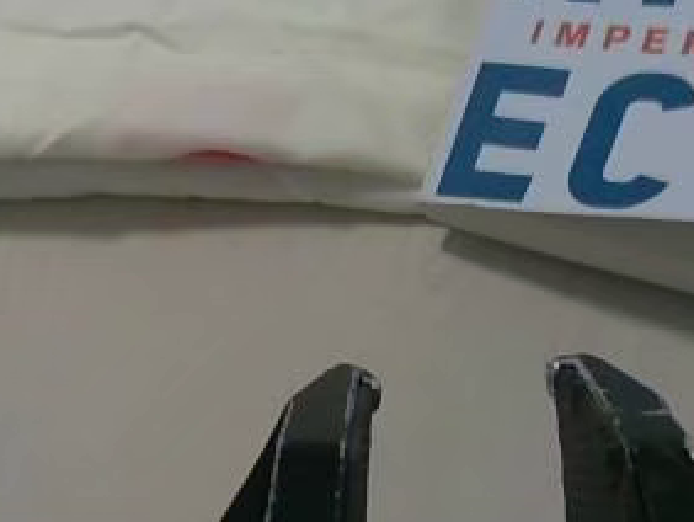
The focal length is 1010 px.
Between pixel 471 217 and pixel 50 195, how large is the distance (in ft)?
0.395

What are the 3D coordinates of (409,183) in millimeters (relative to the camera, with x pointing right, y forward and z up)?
(16, 260, 20)

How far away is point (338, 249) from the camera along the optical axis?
0.271 meters

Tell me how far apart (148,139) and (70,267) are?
48 millimetres

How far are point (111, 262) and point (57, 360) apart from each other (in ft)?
0.101

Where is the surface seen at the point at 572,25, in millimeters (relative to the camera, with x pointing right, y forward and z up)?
(57, 250, 59)

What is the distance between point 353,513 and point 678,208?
0.154m

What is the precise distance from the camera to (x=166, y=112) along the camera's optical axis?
10.33 inches

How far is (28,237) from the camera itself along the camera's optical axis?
0.948ft

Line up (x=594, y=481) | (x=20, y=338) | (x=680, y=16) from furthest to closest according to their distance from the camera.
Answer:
(x=20, y=338)
(x=680, y=16)
(x=594, y=481)

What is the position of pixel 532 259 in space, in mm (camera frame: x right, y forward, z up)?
(49, 259, 1)

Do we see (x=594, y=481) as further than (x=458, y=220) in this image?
No

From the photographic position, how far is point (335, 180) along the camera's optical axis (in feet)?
0.864

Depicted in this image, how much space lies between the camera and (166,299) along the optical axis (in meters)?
0.276

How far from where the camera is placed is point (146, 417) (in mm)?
267

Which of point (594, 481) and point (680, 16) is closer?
point (594, 481)

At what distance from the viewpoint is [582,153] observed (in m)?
0.232

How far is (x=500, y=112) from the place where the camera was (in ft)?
0.813

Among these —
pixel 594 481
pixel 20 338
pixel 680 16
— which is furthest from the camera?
pixel 20 338

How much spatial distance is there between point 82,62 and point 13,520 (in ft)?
0.399

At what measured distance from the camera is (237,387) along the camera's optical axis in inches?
10.41

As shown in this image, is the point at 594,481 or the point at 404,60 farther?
the point at 404,60

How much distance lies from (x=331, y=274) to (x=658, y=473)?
19.2 centimetres
